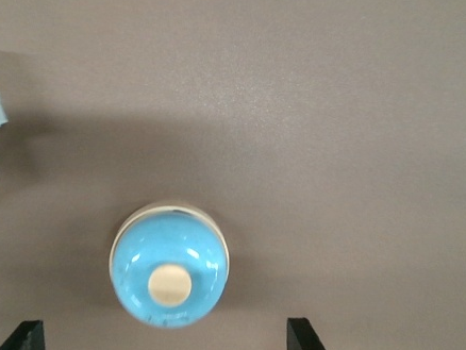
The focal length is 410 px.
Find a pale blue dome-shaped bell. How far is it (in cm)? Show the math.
Position in the image: (170, 250)
Endpoints: (169, 204), (169, 327)
Apparent size = 327 − 204 = 123 px
True size ≈ 6.1 cm
Distance = focal length × true size / apparent size = 410 × 6.1 / 123 = 20.3 cm
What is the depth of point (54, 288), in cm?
22.8
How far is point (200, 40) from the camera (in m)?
0.21
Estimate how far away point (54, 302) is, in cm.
22.9
